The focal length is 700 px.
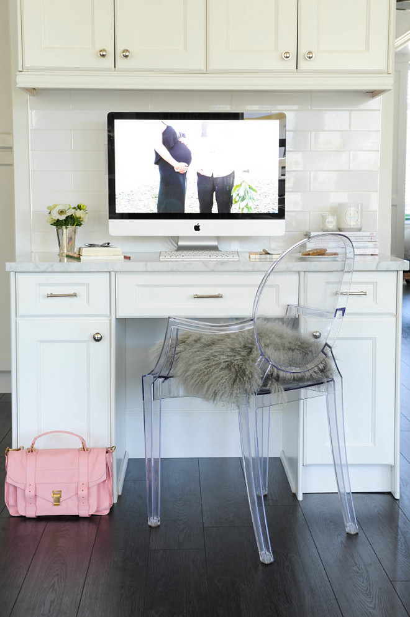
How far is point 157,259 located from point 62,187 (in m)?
0.61

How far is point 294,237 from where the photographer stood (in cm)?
301

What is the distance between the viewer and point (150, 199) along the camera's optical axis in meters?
2.85

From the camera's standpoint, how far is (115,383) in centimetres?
254

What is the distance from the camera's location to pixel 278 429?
9.91 ft

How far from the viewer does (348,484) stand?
7.70ft

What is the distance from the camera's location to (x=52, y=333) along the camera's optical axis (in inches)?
97.9

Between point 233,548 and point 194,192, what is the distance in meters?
1.41

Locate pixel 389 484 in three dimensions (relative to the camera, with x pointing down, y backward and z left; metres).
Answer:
(0.66, -2.62, -0.69)

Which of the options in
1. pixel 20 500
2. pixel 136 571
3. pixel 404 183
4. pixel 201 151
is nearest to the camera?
pixel 136 571

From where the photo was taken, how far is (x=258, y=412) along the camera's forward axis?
2488 millimetres

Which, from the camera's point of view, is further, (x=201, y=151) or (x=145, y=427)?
(x=201, y=151)

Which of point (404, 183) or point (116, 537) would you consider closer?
point (116, 537)

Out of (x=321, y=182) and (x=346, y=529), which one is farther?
(x=321, y=182)

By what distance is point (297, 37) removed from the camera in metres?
2.65

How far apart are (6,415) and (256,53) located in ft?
6.96

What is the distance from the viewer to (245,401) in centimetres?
210

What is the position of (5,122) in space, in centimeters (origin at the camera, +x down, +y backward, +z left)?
(-100, -378, 108)

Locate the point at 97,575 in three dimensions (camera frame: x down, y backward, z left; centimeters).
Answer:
(76, -200, 31)

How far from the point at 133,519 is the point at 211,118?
5.16 feet

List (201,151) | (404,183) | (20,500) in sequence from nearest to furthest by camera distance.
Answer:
(20,500) < (201,151) < (404,183)

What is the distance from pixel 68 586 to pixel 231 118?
1.84 m

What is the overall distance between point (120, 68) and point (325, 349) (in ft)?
4.34
